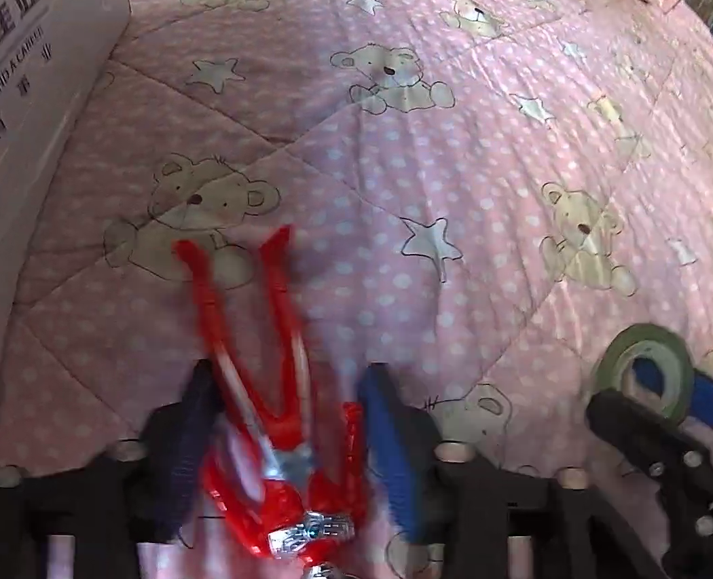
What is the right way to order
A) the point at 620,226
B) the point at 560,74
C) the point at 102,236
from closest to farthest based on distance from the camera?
the point at 102,236 → the point at 620,226 → the point at 560,74

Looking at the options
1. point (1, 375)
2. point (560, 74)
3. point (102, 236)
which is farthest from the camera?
point (560, 74)

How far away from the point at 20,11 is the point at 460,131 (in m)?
0.194

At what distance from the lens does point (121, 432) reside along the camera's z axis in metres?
0.106

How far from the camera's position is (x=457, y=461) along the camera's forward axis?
0.078m

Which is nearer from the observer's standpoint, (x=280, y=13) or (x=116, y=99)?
(x=116, y=99)

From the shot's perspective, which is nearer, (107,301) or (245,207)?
(107,301)

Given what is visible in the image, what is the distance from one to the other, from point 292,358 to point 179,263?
0.051m

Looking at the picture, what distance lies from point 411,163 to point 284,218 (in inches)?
2.48

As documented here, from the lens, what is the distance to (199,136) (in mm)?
157

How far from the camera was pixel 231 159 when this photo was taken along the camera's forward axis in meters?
0.155

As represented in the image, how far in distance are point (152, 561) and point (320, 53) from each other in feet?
0.767

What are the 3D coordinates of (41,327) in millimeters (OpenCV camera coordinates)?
(-106, 15, 112)

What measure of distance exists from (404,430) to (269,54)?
19.0 cm

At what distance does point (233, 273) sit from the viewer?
0.135 m

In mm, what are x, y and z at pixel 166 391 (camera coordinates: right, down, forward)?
(-56, 32, 114)

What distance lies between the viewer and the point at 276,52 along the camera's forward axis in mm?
190

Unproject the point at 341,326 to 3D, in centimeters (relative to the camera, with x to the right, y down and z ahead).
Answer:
(-0.5, 1.2, 13.5)

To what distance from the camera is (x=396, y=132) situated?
0.179 m

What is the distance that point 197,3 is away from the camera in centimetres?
20.4

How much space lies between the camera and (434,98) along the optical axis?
197mm

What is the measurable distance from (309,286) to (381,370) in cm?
4.0

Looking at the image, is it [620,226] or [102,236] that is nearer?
[102,236]
